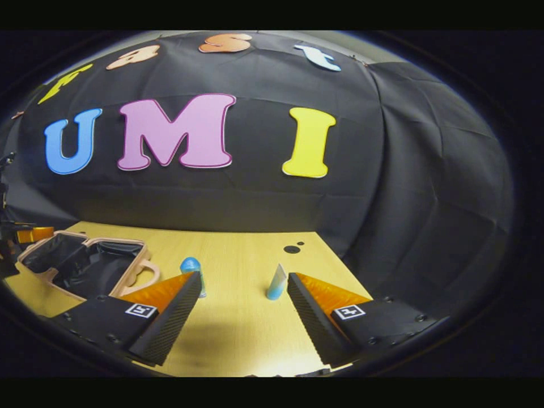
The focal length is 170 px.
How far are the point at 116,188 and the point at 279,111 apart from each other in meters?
0.625

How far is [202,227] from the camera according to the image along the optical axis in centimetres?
58.6

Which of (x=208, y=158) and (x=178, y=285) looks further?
(x=208, y=158)

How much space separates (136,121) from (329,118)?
0.599 m

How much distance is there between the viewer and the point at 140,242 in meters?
0.372

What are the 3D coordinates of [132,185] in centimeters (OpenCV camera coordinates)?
(-46.4, -8.6, 43.1)

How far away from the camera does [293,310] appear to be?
0.293 metres

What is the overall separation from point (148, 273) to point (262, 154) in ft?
1.611

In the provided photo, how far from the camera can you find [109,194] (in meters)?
0.416

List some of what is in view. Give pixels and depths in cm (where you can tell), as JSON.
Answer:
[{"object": "tube", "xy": [276, 283], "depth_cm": 30.4}, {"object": "bottle", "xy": [189, 263], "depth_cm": 24.1}, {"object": "open suitcase", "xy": [88, 263]}]

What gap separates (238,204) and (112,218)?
559 mm

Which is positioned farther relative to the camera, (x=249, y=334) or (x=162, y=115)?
(x=162, y=115)

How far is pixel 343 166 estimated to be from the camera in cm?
56.1

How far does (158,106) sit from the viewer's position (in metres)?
0.318

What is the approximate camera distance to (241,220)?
60.4 cm

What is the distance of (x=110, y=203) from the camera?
436 millimetres

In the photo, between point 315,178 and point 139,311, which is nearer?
point 139,311

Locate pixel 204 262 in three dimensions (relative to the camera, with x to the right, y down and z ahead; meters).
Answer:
(-0.185, 0.185, 0.432)
